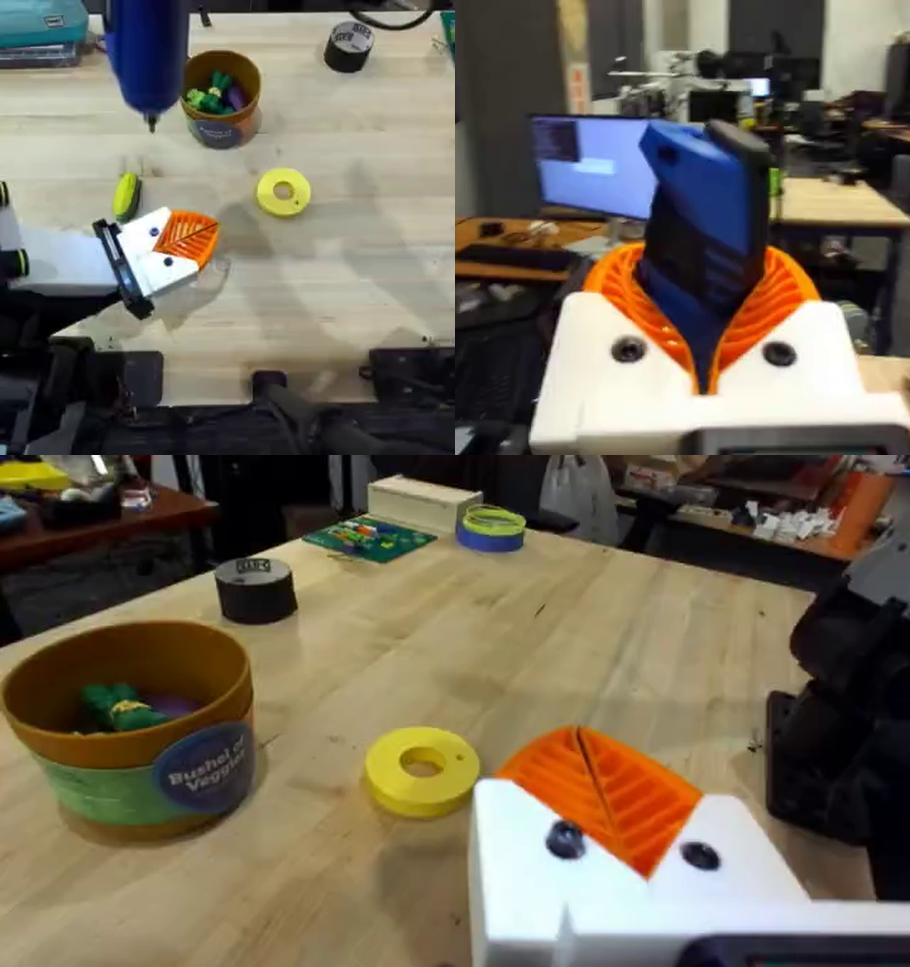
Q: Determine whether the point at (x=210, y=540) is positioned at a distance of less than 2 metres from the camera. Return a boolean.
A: False
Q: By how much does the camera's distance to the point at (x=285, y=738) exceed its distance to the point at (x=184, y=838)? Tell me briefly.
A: 0.09 metres.
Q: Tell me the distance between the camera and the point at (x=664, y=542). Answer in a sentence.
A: I'd say 2.01 metres.
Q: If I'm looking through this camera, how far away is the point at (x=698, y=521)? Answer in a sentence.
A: It's roughly 1.80 metres from the lens.
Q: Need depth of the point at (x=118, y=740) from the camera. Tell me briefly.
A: About 0.27 metres.
